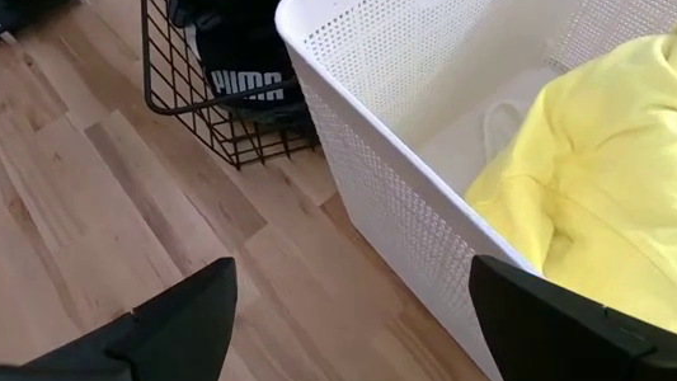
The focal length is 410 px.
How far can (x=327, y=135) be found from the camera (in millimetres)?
234

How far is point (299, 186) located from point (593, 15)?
29.7cm

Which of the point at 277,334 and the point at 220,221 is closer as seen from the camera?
the point at 277,334

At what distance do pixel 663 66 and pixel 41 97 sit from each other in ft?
1.905

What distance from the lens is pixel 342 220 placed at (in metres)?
0.374

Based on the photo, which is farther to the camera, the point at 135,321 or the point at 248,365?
the point at 248,365

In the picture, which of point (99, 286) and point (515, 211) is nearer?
point (515, 211)

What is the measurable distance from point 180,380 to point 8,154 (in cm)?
50.0

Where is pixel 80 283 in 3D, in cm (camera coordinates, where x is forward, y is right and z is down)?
(36.0, -23.6, 8.5)

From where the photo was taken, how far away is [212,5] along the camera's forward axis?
0.371m

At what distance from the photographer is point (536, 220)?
25.6 cm

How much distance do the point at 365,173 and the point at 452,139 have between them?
200mm

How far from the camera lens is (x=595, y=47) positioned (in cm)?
37.7

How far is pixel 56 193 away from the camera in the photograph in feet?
1.334

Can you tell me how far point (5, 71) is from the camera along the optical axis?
1.616 feet

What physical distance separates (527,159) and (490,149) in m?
0.119

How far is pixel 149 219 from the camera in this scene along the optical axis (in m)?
0.386

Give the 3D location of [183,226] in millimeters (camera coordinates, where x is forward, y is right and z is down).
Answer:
(380, -147, 34)

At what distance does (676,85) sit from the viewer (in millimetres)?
218

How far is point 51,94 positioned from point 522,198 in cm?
51.5

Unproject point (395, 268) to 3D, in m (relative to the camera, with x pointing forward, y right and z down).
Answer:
(0.333, 0.046, 0.063)

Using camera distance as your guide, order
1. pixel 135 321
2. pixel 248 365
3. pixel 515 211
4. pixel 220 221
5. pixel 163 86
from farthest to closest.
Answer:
pixel 163 86
pixel 220 221
pixel 248 365
pixel 515 211
pixel 135 321

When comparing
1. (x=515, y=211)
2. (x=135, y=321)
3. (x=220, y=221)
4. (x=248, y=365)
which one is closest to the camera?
(x=135, y=321)
